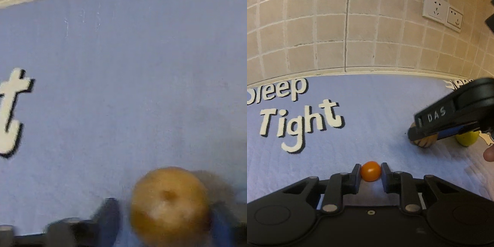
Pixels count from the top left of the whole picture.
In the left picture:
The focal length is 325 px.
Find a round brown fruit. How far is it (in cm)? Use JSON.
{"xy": [169, 208], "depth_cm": 13.0}
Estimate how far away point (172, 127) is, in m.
0.208
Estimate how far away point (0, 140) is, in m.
0.222
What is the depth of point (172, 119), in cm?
21.2
